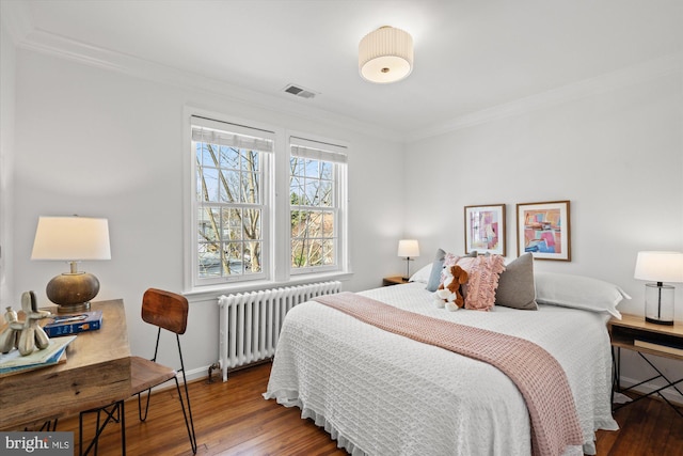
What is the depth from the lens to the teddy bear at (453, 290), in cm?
243.2
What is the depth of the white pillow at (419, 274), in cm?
342.4
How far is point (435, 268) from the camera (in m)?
2.959
